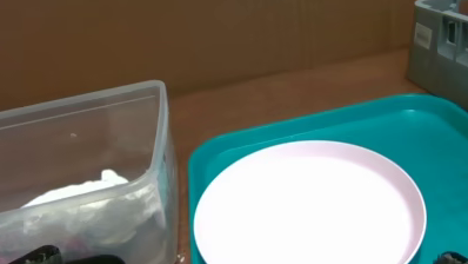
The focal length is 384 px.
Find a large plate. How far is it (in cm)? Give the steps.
Pixel: (308, 218)
Endpoints: (194, 224), (426, 224)
Span in the image = 426 - 194 = 232 px
True span ≈ 18.1 cm
Depth = focal length × true span / span in the image = 384 × 18.1 / 232 = 30.0 cm
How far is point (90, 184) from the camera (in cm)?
39.9
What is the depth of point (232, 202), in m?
0.35
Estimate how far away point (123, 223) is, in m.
0.27
